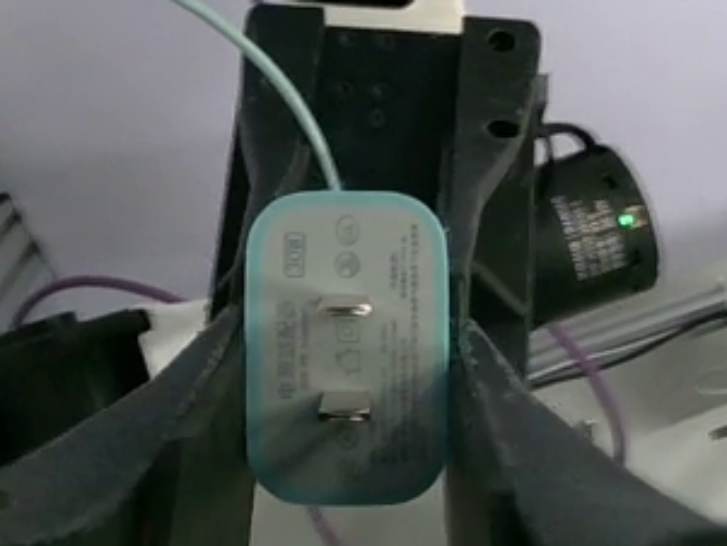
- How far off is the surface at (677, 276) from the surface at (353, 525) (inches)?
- About 16.9 inches apart.
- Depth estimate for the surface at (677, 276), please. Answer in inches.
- It's 34.3 inches away.
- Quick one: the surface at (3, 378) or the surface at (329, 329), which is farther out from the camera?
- The surface at (3, 378) is farther.
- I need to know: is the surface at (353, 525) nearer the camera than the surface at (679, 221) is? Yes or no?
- No.
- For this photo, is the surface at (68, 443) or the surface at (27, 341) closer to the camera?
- Looks like the surface at (68, 443).
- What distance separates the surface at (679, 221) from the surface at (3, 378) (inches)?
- It's about 23.7 inches.
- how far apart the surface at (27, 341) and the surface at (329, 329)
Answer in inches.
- Looks like 15.7 inches.
